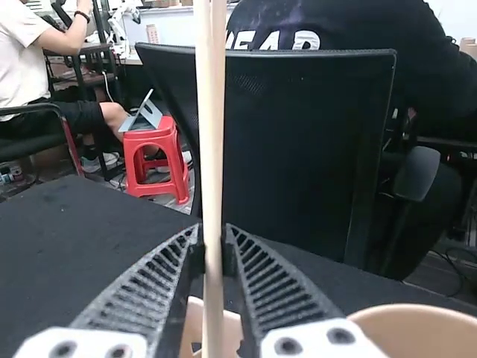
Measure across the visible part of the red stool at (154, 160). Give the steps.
Actual span: about 27.0 cm
Endpoints: (125, 163), (182, 159)
Span in the image = sqrt((182 - 125)^2 + (163 - 159)^2) = 57 px
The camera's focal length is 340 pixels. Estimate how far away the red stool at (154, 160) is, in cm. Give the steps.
Distance from the camera = focal length * actual span / span in the image = 340 * 27.0 / 57 = 161.1 cm
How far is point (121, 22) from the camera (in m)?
2.156
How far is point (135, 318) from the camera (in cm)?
8.4
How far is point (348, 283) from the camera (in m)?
0.351
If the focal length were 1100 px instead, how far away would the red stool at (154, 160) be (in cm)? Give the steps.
Distance from the camera = focal length * actual span / span in the image = 1100 * 27.0 / 57 = 521.1 cm
